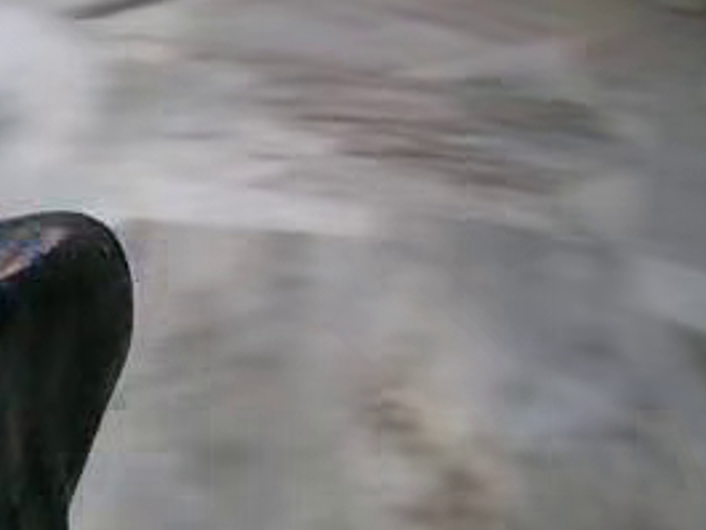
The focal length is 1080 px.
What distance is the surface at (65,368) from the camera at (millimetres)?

approximately 89mm

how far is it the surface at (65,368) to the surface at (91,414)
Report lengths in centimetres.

approximately 1.1cm

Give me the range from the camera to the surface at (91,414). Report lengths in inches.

approximately 3.9in

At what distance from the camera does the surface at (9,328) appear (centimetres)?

approximately 7.6cm

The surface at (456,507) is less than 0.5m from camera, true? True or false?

false

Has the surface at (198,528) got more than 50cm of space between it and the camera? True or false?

true

